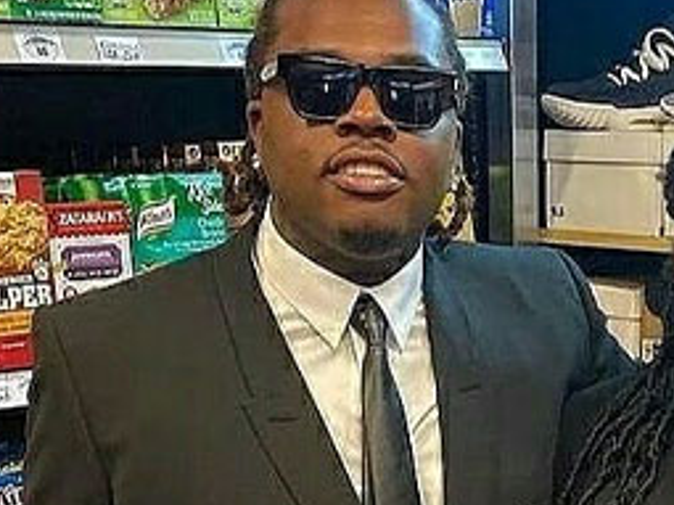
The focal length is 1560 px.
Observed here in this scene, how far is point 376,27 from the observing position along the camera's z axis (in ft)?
4.73

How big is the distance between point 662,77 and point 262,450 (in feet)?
4.36

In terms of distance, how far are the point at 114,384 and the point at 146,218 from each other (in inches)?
28.5

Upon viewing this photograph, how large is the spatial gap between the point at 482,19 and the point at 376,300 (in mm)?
1167

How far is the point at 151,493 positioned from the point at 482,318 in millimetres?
372

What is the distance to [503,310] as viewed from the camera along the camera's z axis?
1.59 metres

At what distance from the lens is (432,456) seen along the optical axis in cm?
147

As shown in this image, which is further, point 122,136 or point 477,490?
point 122,136

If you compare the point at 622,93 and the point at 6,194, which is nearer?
the point at 6,194

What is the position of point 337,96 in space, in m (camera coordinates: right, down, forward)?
(0.00, -0.14, 1.42)

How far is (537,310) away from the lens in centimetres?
163

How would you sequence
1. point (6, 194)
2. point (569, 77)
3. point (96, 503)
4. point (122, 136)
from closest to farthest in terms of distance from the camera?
point (96, 503) < point (6, 194) < point (122, 136) < point (569, 77)

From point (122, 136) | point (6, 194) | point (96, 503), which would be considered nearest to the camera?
point (96, 503)

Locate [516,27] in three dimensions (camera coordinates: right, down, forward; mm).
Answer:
(298, -373, 2602)

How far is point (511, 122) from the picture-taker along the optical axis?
8.70 feet

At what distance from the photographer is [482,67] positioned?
8.24ft

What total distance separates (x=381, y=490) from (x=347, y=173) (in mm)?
290

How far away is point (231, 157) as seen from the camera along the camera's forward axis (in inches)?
89.7

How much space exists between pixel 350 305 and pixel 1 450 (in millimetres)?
779

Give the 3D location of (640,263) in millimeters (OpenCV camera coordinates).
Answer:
(542, 17, 2760)

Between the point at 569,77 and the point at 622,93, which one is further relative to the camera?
the point at 569,77

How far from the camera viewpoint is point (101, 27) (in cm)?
203

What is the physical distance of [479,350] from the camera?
1.53 metres
